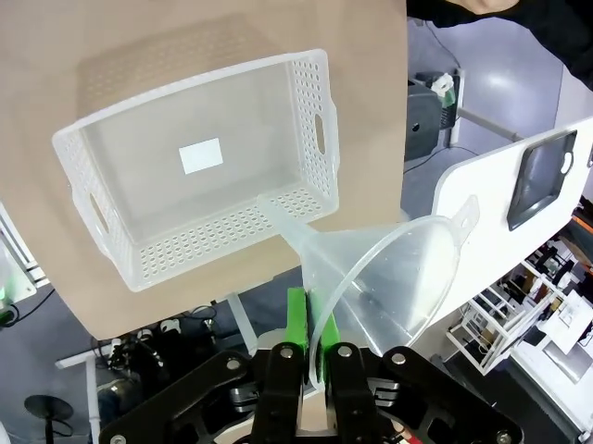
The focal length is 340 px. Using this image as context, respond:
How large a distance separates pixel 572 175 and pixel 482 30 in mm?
1077

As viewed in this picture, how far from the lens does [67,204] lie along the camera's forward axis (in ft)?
1.134

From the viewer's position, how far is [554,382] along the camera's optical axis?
334.3 cm

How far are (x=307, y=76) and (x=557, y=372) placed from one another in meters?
5.282

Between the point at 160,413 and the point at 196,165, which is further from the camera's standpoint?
the point at 196,165

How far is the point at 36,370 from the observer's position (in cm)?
139.1

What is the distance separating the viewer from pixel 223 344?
167.2 centimetres

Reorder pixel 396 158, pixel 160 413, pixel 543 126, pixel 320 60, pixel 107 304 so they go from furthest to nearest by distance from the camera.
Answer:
1. pixel 543 126
2. pixel 396 158
3. pixel 107 304
4. pixel 320 60
5. pixel 160 413

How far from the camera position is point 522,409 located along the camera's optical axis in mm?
3308

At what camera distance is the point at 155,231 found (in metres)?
0.422

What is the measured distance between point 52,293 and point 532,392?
5.292 meters

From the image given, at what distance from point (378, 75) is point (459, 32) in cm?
155.3

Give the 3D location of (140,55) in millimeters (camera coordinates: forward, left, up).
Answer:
(303, 171, 186)

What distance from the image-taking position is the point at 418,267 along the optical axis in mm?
162

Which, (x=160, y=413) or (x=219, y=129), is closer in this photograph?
(x=160, y=413)

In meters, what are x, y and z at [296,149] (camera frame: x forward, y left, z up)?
(0.455, 0.003, 0.107)

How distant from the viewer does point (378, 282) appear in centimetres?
17.4
